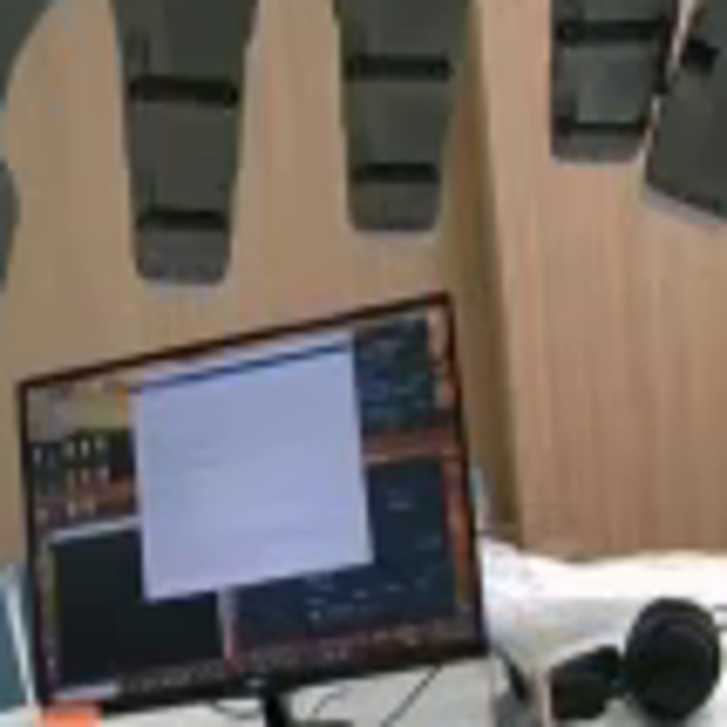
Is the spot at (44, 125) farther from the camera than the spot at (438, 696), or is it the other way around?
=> The spot at (44, 125).
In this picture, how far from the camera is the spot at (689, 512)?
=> 2.58 meters.
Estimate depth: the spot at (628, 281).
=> 2.60 meters.
